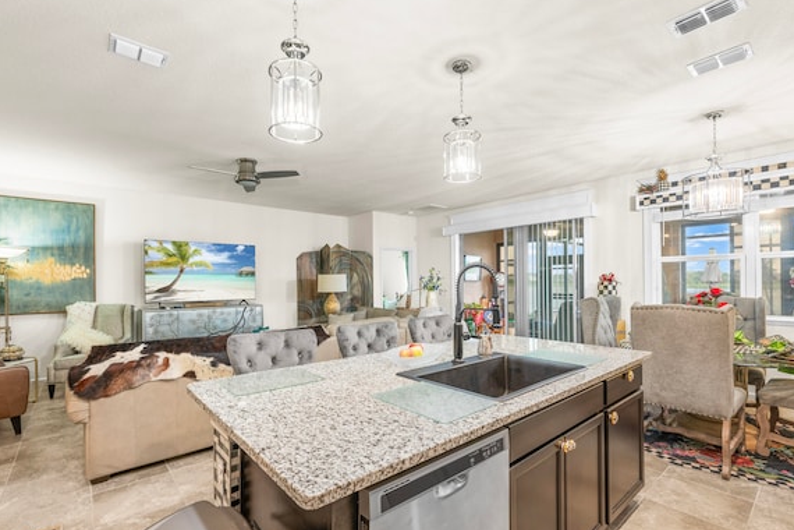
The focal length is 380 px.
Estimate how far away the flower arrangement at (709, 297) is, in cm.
292.7
